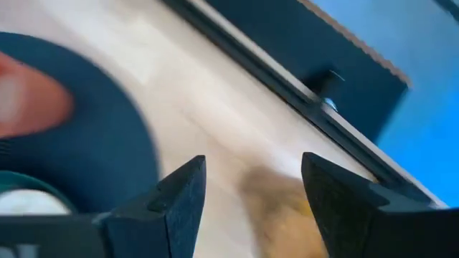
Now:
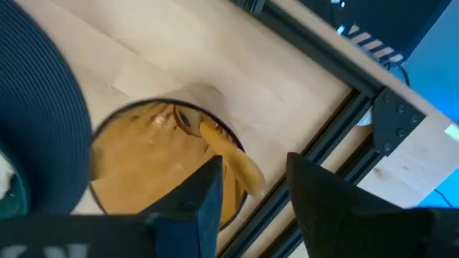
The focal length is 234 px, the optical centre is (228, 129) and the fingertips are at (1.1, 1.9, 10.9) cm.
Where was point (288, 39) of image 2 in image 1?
[334, 139]
